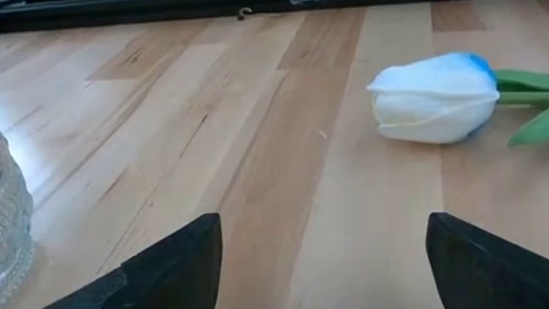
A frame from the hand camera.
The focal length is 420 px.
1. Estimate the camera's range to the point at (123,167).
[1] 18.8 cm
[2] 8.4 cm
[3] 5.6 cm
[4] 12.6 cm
[1]
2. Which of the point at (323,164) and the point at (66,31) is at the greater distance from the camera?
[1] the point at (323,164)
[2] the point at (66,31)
[2]
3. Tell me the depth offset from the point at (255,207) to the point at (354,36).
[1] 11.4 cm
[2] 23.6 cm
[1]
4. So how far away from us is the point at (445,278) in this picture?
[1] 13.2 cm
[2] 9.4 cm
[2]
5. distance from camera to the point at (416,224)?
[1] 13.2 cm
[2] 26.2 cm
[1]
